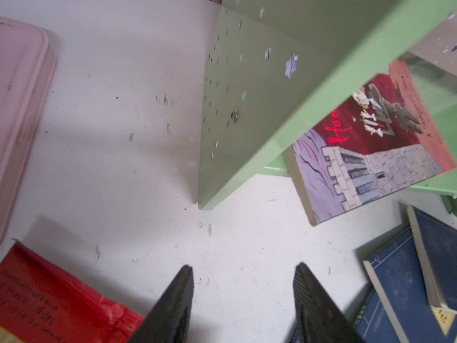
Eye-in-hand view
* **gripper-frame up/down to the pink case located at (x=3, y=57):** up by 7.9 cm
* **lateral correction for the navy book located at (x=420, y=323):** right
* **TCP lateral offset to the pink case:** left by 20.5 cm
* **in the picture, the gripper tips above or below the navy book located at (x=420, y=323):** above
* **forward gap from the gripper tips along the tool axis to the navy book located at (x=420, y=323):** 7.6 cm
